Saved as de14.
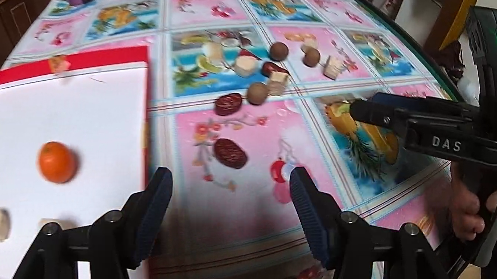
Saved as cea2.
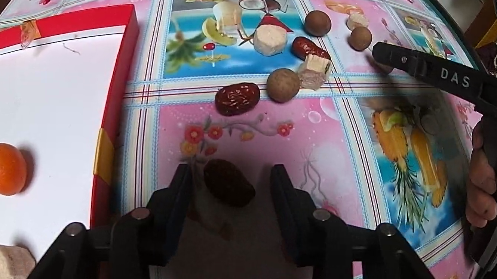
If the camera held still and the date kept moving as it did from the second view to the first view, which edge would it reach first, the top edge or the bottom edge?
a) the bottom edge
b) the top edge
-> a
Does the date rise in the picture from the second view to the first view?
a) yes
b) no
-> b
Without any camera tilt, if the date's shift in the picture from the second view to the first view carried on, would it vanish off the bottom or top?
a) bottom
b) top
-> a
